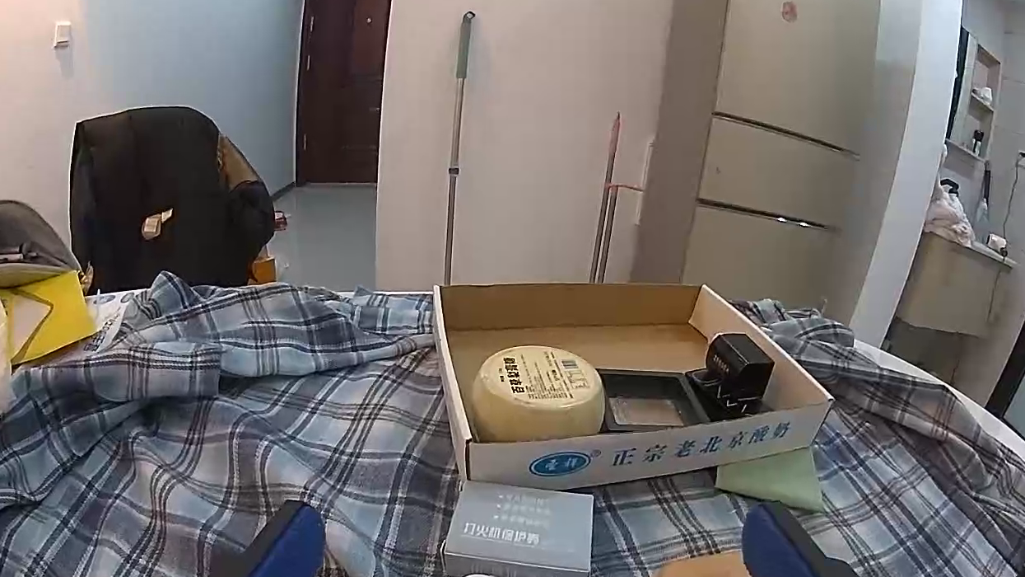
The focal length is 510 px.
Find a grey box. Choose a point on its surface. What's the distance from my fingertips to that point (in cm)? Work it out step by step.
Where the fingertips would meet: pixel (532, 489), depth ≈ 13.1 cm
Grey box: pixel (532, 540), depth ≈ 21.1 cm
Forward = object depth − fingertip depth = 21.1 − 13.1 = 8.0 cm
Right of the fingertips ≈ 0.0 cm
Down from the fingertips ≈ 4.5 cm
Straight-line distance = √(forward² + right² + down²) = √(8.0² + 0.0² + 4.5²) = 9.2 cm
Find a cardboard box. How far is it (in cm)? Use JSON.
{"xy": [627, 327], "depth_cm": 44.0}
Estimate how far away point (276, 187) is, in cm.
354.8
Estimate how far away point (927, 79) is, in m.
1.140
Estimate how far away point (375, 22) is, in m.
3.330
